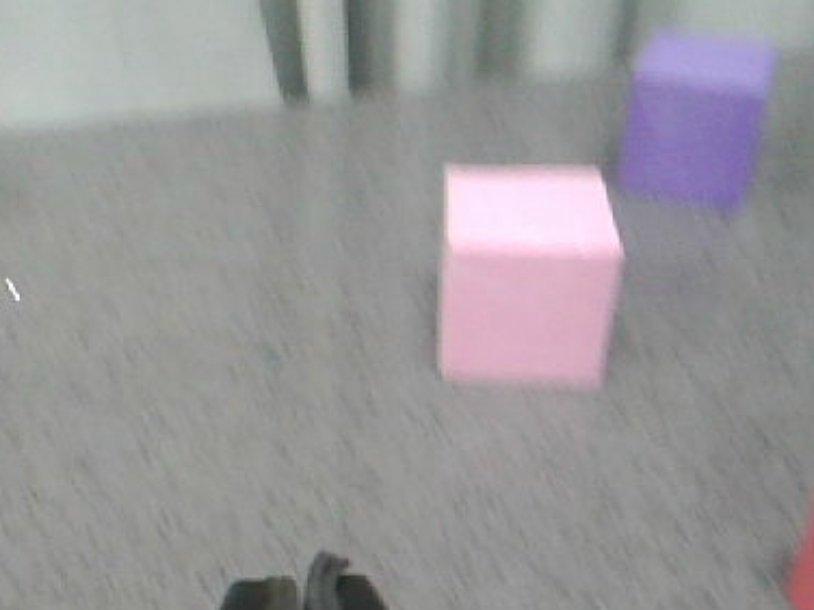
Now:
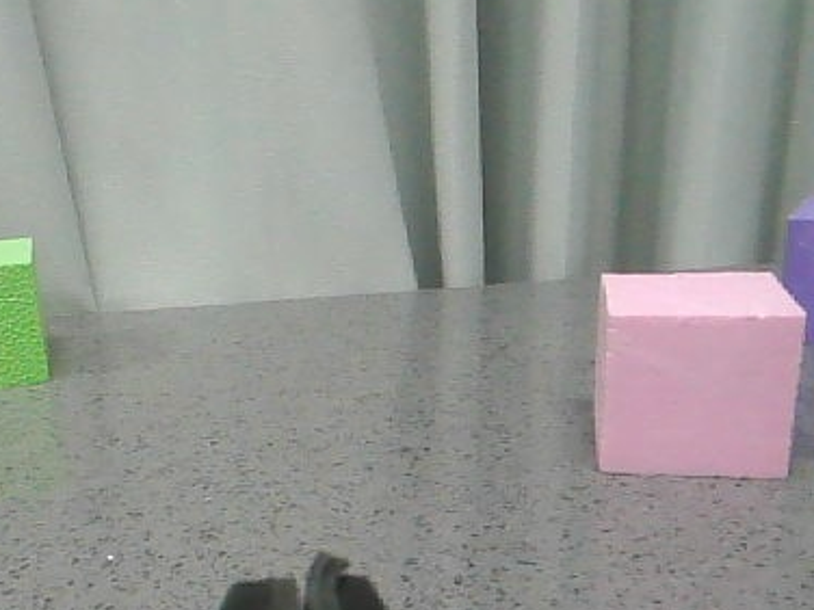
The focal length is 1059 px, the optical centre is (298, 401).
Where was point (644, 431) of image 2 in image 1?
[480, 347]
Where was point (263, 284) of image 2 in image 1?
[123, 99]
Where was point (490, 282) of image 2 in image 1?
[353, 87]
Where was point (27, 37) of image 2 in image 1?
out of view
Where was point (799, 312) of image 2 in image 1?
[616, 243]
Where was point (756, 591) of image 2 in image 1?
[557, 526]
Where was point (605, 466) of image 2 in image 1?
[445, 374]
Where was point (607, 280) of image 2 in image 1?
[451, 185]
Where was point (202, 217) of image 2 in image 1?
[53, 29]
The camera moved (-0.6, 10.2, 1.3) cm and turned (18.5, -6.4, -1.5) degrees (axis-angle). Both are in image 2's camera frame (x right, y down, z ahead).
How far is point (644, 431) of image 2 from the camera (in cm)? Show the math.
Same point in image 1: (480, 347)
Lens distortion: small
Without the rotation = (480, 347) rotated by (-18.5, 6.4, 1.5) degrees = (612, 707)
Parallax in y = 707 − 431 = 276 px
Pixels from centre = 707 − 401 = 306 px
Depth = (focal length × move down − pixels from centre × move ahead) ÷ parallax = (1059 × 10.2 − 306 × 1.3) ÷ 276 = (10801.8 − 397.8) ÷ 276 = 10404 ÷ 276 = 37.7 cm
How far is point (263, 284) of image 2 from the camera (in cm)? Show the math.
Same point in image 1: (123, 99)
Lens distortion: small
Without the rotation = (123, 99) rotated by (-18.5, 6.4, 1.5) degrees = (251, 448)
Parallax in y = 448 − 284 = 164 px
Pixels from centre = 448 − 401 = 47 px
Depth = (focal length × move down − pixels from centre × move ahead) ÷ parallax = (1059 × 10.2 − 47 × 1.3) ÷ 164 = (10801.8 − 61.1) ÷ 164 = 10740.7 ÷ 164 = 65.5 cm
